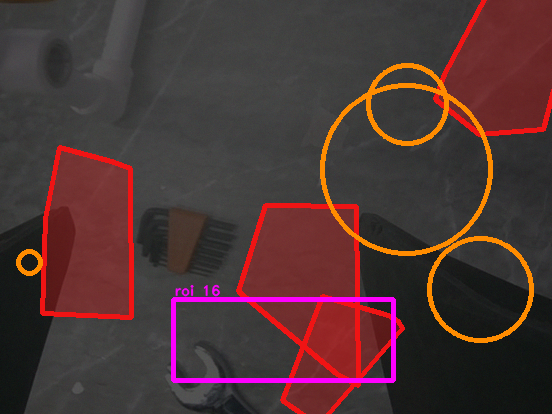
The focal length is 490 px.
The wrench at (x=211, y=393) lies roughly 0.28 meters from the fingertips.
